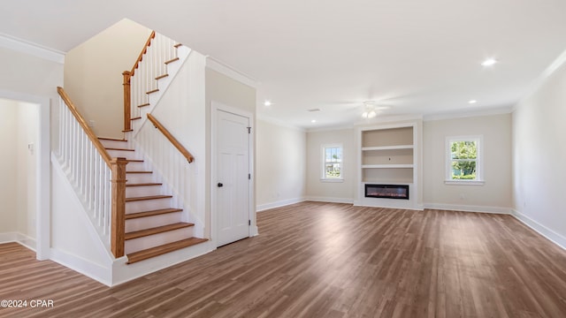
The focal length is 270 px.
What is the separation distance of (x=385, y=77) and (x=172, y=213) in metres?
4.06

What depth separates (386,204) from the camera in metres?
8.05

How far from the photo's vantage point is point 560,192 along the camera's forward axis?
3.99 meters

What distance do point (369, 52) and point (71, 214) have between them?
4.29m

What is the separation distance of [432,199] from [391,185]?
1194 mm

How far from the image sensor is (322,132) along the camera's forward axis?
9.84 metres

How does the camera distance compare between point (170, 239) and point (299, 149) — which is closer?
point (170, 239)

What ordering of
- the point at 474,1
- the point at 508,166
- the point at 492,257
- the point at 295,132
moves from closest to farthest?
the point at 474,1 < the point at 492,257 < the point at 508,166 < the point at 295,132

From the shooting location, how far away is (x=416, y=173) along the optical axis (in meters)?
7.62

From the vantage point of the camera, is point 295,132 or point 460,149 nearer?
point 460,149

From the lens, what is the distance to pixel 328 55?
373 cm

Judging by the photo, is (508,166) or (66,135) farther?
(508,166)

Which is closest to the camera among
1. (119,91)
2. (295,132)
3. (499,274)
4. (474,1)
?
(474,1)

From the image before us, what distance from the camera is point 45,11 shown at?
264 centimetres

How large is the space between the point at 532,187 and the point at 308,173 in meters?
6.19

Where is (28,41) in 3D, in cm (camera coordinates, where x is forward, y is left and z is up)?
(321, 305, 142)

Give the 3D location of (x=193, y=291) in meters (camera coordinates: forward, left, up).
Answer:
(2.55, 0.86, -1.27)

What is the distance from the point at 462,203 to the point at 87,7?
884 centimetres

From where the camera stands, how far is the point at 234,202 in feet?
14.0

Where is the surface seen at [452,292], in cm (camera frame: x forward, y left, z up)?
(255, -162, -128)

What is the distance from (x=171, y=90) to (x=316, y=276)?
340 centimetres

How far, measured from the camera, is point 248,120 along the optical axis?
4605 mm

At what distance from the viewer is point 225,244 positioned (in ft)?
13.3
